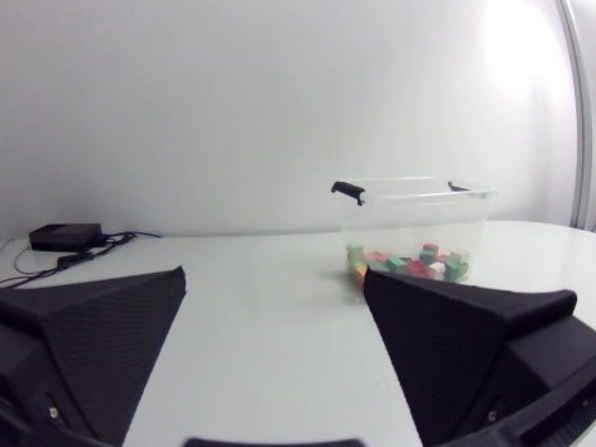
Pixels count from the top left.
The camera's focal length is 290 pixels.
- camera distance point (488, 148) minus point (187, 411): 22.9 inches
